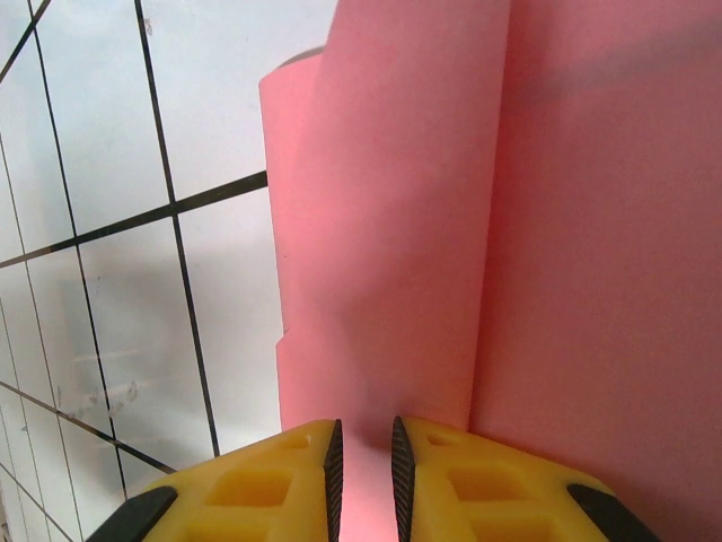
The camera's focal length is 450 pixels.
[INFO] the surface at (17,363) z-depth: 34.0 centimetres
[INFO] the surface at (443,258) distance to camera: 8.0 centimetres
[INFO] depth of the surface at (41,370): 29.3 centimetres
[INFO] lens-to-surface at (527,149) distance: 6.9 centimetres
